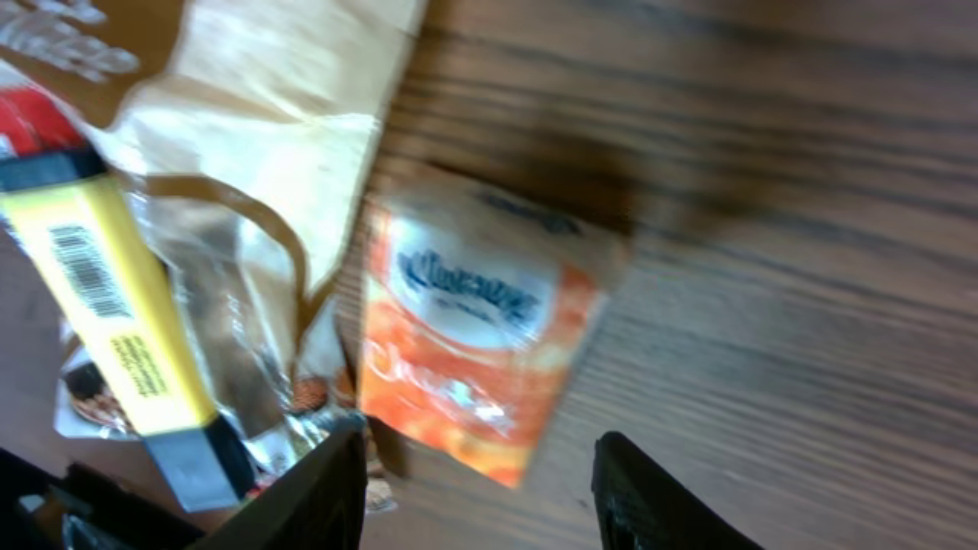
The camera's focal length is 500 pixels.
How far ahead, along the approach direction, is the packet at pixel (494, 272) from the gripper fingers? Projected onto the approach axis, the distance from the fingertips to the packet at pixel (494, 272) comes to 1.7 cm.
Should the arm shift up or down, in the image from its camera, to be aimed at the packet at pixel (494, 272)? The gripper, to aim squarely at the packet at pixel (494, 272), must move in the image up.
Lateral offset, tool tip to the packet at pixel (494, 272)? The sideways correction needed to align the end effector with the packet at pixel (494, 272) is 0.2 cm right.
